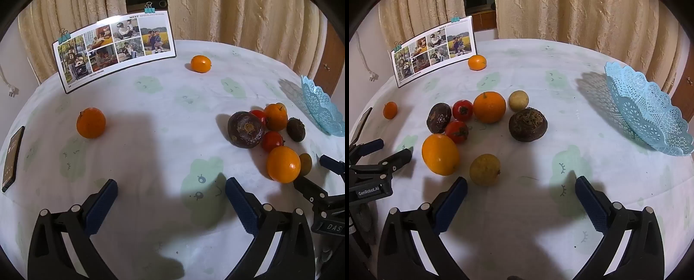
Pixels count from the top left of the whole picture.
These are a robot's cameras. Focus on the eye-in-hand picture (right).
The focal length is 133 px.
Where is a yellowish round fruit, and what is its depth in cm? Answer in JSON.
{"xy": [485, 169], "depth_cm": 10.0}
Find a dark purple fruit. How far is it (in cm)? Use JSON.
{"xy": [438, 118], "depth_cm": 13.3}
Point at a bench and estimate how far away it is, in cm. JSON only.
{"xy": [521, 64], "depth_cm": 25.7}
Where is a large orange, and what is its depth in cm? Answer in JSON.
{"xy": [441, 154], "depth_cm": 9.8}
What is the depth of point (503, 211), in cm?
9.9
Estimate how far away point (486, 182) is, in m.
0.101
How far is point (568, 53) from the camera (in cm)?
32.1
